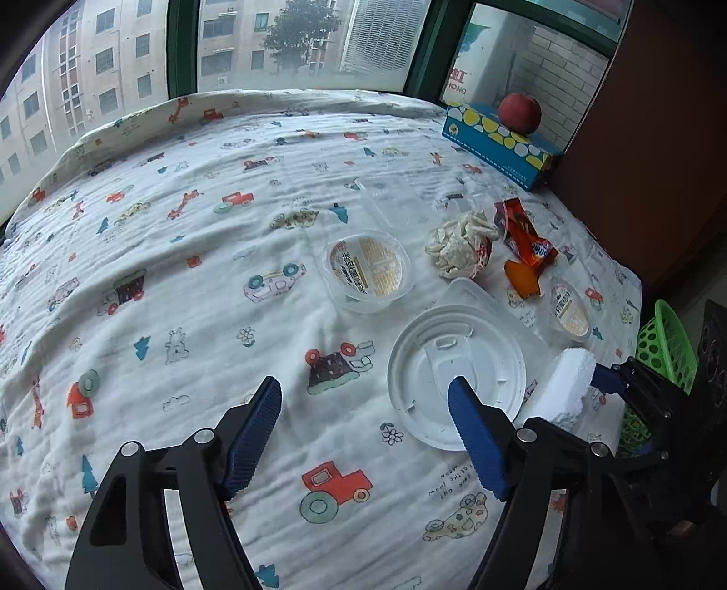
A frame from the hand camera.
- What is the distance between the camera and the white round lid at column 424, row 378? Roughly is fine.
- 19 centimetres.
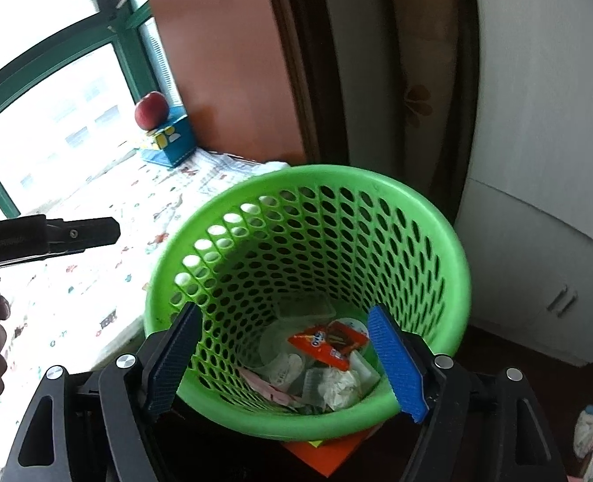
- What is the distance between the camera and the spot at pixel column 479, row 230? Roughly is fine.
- 49 centimetres.
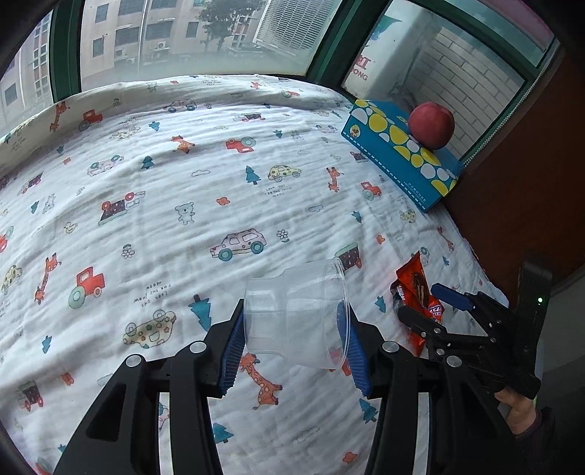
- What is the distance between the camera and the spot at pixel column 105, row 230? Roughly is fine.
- 17 centimetres.
